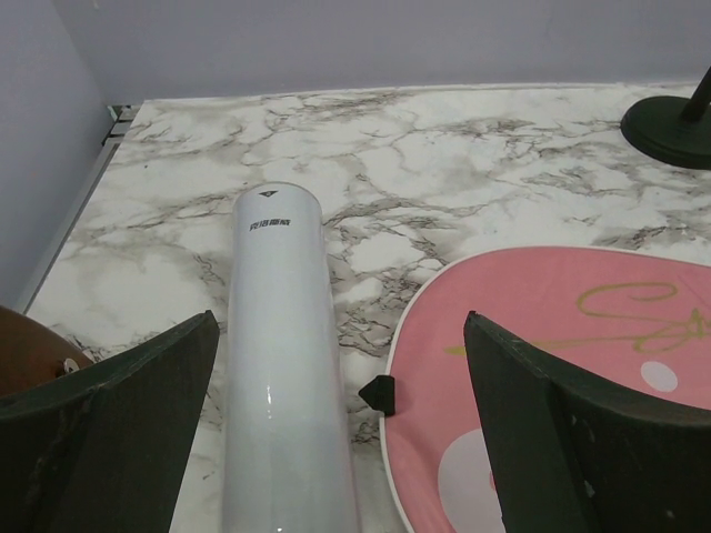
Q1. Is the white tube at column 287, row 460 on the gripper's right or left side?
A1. From what I can see, left.

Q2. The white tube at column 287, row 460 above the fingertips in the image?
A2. No.

